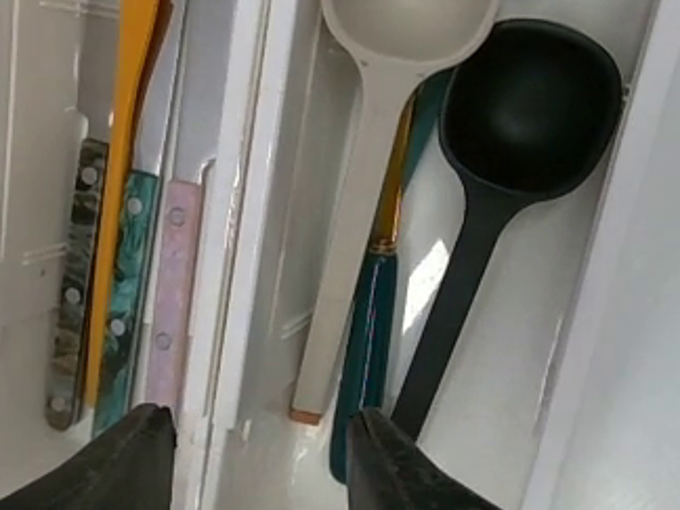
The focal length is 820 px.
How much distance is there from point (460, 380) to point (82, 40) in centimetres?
17.4

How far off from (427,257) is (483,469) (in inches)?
2.93

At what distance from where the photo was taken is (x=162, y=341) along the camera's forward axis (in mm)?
294

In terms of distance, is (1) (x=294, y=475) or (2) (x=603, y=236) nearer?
(2) (x=603, y=236)

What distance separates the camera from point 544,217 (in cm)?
25.5

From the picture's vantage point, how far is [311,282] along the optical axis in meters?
0.27

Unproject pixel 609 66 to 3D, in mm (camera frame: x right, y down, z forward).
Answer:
(70, -49, 222)

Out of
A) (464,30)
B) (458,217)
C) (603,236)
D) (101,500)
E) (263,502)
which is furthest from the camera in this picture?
(263,502)

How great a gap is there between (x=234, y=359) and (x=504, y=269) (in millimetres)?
90

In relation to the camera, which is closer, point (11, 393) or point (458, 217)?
point (458, 217)

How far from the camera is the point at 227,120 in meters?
0.22

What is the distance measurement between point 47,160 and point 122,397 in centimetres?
9.2

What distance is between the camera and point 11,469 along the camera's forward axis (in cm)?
29.3

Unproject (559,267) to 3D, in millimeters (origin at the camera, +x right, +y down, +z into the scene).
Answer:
(67, 4, 256)

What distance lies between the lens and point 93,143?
0.29 metres

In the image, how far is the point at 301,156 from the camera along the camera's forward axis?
235 millimetres

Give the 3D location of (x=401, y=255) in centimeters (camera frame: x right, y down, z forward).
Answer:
(1.9, 0.0, 26.6)

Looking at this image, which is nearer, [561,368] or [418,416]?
[561,368]

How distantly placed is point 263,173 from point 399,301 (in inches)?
2.90

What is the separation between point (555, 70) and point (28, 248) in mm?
181

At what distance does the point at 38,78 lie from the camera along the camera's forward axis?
0.881 ft

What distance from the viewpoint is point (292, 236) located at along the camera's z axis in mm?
244

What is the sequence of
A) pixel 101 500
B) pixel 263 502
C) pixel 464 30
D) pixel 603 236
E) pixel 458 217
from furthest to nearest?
pixel 263 502 > pixel 458 217 > pixel 464 30 > pixel 603 236 > pixel 101 500
